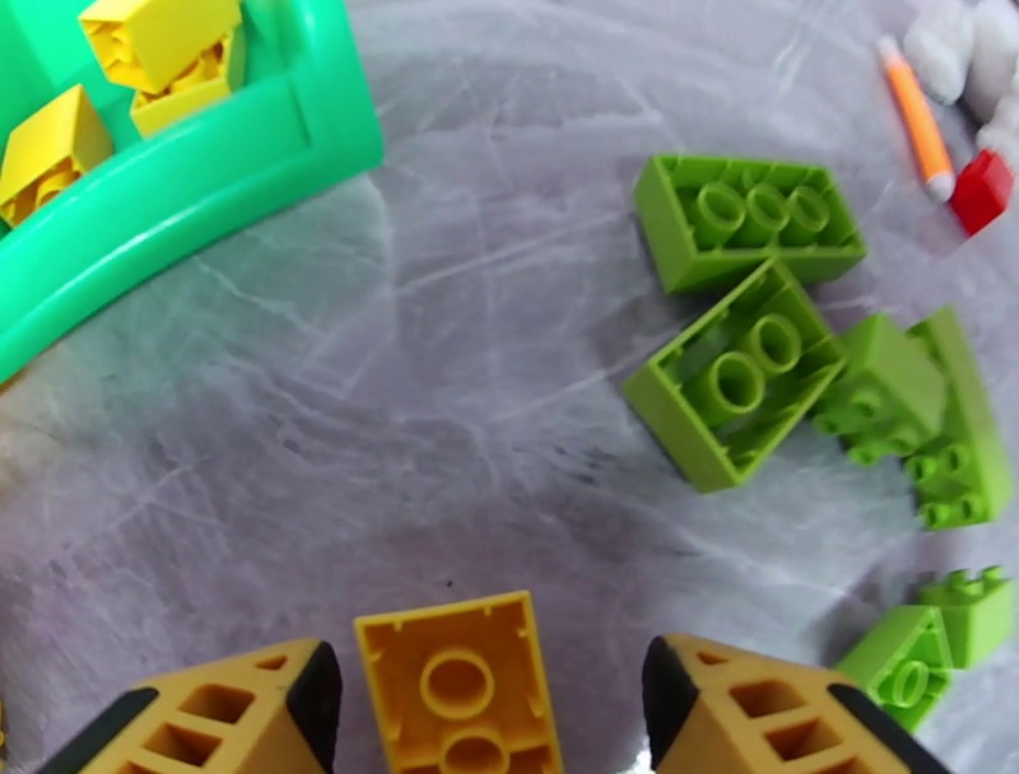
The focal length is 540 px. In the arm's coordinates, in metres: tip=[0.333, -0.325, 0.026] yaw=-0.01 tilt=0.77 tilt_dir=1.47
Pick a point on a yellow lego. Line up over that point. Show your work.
Yellow lego: pixel (460, 681)
Going straight down, the gripper lands at: (508, 661)
Offset right in the image ≈ -0.009 m
Offset up in the image ≈ -0.004 m
Image right, in the arm's axes = (cos(yaw), sin(yaw)) = (cos(-0.01), sin(-0.01)) = (1.000, -0.010)
Image up, in the arm's axes = (-sin(yaw), cos(yaw)) = (0.010, 1.000)
Move = offset right · image right + offset up · image up = -0.009 · (1.000, -0.010) + (-0.004) · (0.010, 1.000) = (-0.009, -0.004) m
New position = tip + move = (0.333, -0.325) + (-0.009, -0.004) = (0.324, -0.329) m
Distance to move = √((-0.009)² + (-0.004)²) = 0.010 m
Lined up to begin with (within 0.02 m)? 0.010 < 0.02, so yes
